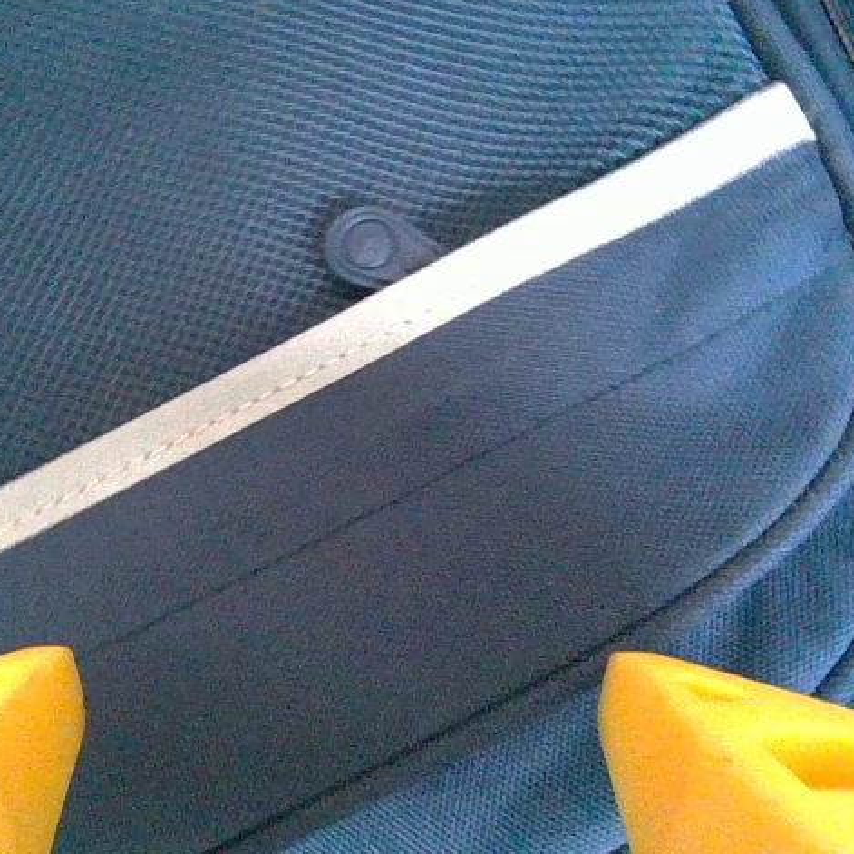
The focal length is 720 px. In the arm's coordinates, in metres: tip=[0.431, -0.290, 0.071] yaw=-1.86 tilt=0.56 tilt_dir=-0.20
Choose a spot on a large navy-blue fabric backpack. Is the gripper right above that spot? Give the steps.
Large navy-blue fabric backpack: pixel (349, 359)
Where the gripper would land: (346, 662)
Error right in the image ~ 0.000 m
Error up in the image ~ 0.044 m
Image right, in the arm's axes = (cos(yaw), sin(yaw)) = (cos(-1.86), sin(-1.86)) = (-0.285, -0.958)
Image up, in the arm's axes = (-sin(yaw), cos(yaw)) = (0.958, -0.285)
Move = error right * image right + error up * image up = 0.000 * (-0.285, -0.958) + 0.044 * (0.958, -0.285) = (0.042, -0.013) m
Target = tip + move = (0.431, -0.290) + (0.042, -0.013) = (0.473, -0.303) m
Length of the move = sqrt(0.042**2 + (-0.013)**2) = 0.044 m
Lined up (within 0.02 m)? 0.044 >= 0.02, so no
